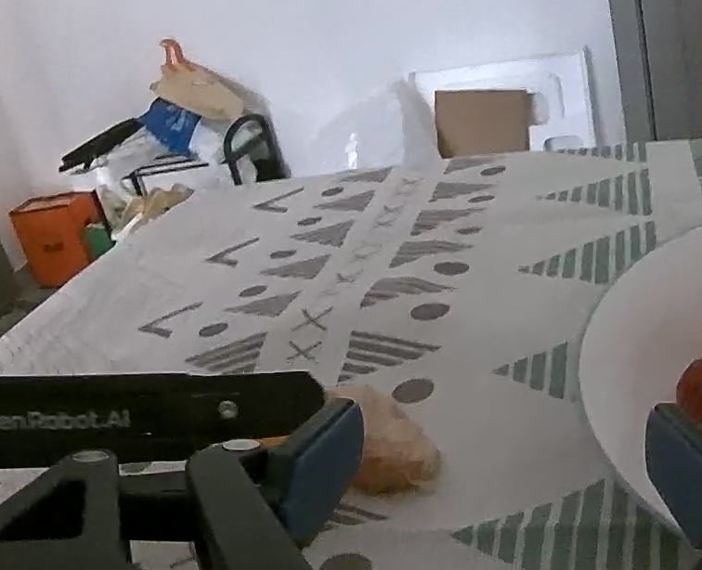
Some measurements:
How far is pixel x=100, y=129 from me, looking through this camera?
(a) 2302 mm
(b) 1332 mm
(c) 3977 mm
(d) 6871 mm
(a)
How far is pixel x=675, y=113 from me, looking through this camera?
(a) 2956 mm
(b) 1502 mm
(b)
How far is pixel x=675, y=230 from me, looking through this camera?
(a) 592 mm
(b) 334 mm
(b)
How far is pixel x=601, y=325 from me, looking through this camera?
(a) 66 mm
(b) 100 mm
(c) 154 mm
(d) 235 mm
(d)
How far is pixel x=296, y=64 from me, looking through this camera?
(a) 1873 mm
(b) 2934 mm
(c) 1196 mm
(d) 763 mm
(a)
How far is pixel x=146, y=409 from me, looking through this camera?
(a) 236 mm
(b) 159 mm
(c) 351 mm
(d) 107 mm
(b)
